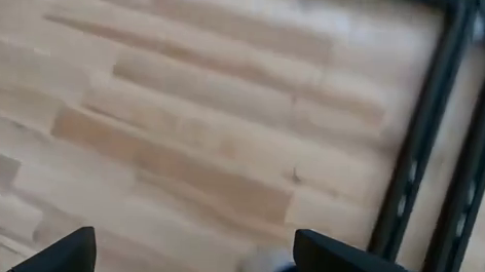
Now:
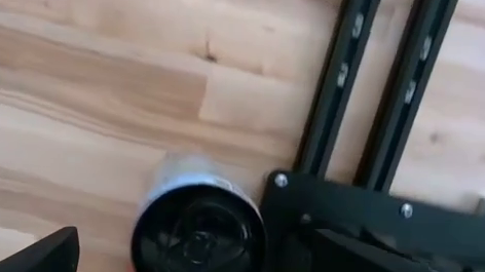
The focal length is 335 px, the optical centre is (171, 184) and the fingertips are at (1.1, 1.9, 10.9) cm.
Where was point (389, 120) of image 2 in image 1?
[444, 245]
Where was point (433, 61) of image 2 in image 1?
[477, 205]
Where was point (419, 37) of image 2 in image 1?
[466, 183]
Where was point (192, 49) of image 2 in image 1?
[284, 174]
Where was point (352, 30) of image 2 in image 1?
[409, 173]
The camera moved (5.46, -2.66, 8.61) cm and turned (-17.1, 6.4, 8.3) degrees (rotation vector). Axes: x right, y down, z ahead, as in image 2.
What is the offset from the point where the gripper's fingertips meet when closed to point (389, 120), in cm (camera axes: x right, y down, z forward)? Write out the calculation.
Same point in image 1: (444, 245)
Lens distortion: small, but there's too little parallax to triangulate reliably
Depth ≈ 26.0 cm
Right of the camera ≈ 17.1 cm
Down from the camera ≈ -5.0 cm
Offset = (right, down, depth) − fingertips = (17.1, -5.0, 26.0) − (1.1, 1.9, 10.9) = (16.0, -6.9, 15.1) cm
Is that point where the fingertips would close? no
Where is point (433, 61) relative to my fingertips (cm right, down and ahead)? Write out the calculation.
Same point in image 1: (477, 205)
Lens distortion: small, but there's too little parallax to triangulate reliably
Depth ≈ 25.0 cm
Right of the camera ≈ 19.8 cm
Down from the camera ≈ -9.3 cm
Offset = (right, down, depth) − fingertips = (19.8, -9.3, 25.0) − (1.1, 1.9, 10.9) = (18.7, -11.2, 14.1) cm
Is that point where the fingertips would close? no
